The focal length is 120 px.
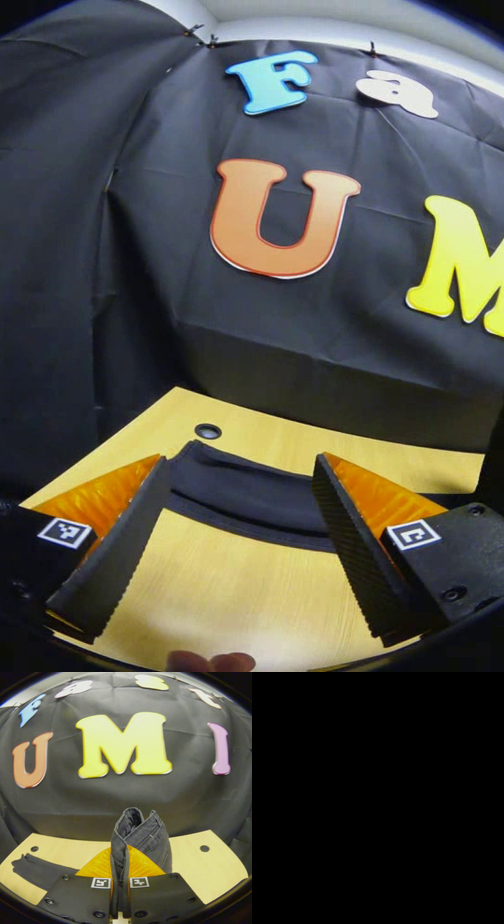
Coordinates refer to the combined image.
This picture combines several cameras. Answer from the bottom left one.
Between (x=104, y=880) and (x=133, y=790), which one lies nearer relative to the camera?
(x=104, y=880)

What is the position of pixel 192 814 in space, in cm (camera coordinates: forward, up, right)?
(59.9, -11.0, 41.0)

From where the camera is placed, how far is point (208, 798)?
1.858 feet

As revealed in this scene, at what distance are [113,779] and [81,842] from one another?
371 mm

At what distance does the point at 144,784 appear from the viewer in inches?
19.63

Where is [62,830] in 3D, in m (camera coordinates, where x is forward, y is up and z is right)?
(0.578, -0.224, -0.385)

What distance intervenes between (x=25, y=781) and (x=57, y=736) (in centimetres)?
37.8

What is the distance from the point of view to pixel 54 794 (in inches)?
19.79

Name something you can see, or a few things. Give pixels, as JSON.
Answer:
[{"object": "jeans", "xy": [139, 829]}, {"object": "table", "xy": [209, 875]}]

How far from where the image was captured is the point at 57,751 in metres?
0.430

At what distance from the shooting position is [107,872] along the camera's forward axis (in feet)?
0.241

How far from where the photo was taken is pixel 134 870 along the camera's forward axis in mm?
76

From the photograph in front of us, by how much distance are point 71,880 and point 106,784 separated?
1.511 ft

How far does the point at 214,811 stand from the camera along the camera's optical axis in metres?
0.605

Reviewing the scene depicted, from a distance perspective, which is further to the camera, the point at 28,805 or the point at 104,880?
the point at 28,805

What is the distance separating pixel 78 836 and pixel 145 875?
63.6cm

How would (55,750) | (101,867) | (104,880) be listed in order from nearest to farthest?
(104,880), (101,867), (55,750)

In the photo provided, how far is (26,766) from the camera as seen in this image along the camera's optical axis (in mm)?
456
